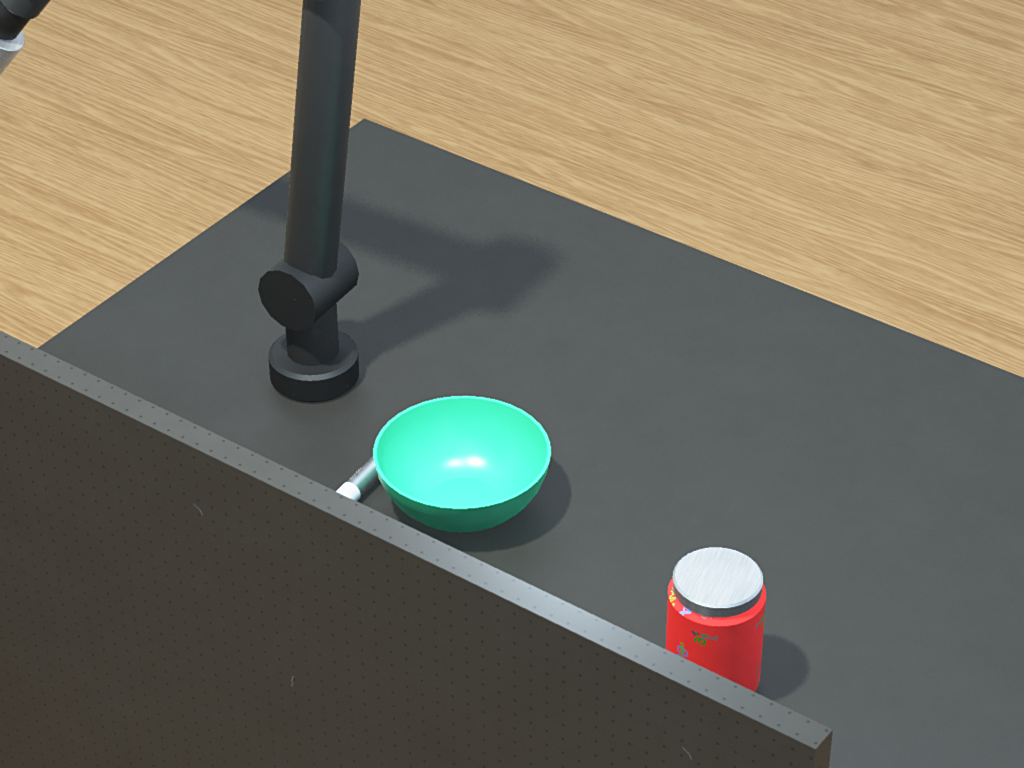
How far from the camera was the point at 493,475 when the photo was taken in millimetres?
2611

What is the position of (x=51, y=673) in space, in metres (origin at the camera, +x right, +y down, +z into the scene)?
(-0.358, 0.225, 2.060)

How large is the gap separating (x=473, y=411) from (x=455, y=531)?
0.483ft

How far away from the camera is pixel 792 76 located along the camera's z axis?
4628 mm

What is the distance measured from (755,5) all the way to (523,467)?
239.9cm

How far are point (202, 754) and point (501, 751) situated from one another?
1.068 feet

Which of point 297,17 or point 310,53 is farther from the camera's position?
point 297,17

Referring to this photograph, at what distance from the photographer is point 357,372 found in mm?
2733

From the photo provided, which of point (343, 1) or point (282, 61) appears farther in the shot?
point (282, 61)

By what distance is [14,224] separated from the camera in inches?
168.42

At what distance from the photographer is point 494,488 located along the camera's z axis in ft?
8.53

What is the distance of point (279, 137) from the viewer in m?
4.48

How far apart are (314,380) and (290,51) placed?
6.898ft

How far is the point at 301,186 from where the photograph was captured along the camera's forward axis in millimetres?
2565

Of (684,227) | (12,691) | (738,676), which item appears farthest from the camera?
(684,227)

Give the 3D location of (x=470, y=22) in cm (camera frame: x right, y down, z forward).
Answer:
(-7.5, -65.2, 478.1)

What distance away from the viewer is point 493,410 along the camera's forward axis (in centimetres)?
261.3
